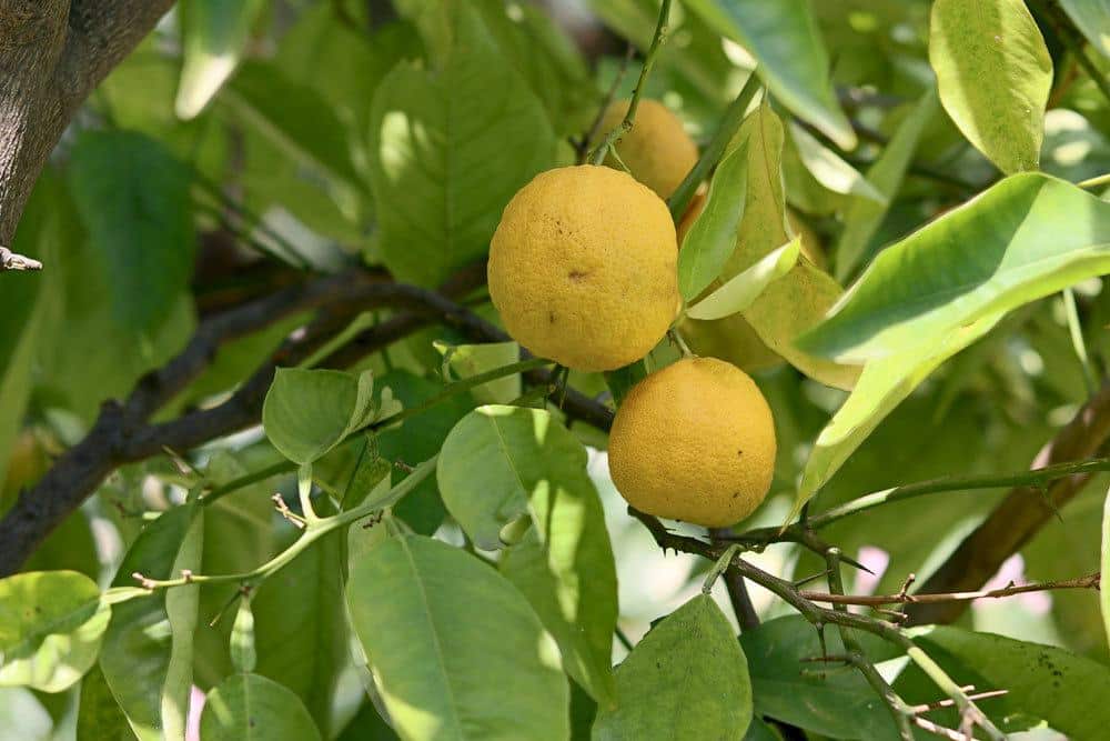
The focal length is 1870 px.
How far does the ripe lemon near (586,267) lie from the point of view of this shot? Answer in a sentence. In this image, the depth of the ripe lemon near (586,267) is roughly 63.5 centimeters.
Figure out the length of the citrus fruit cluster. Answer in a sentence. From one end to the other, the citrus fruit cluster is roughly 13.4 centimeters.
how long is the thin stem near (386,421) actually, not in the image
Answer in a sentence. In the real world, the longest dimension of the thin stem near (386,421) is about 13.8 centimeters.
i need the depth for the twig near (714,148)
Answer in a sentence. The image puts the twig near (714,148) at a depth of 69.1 centimeters.
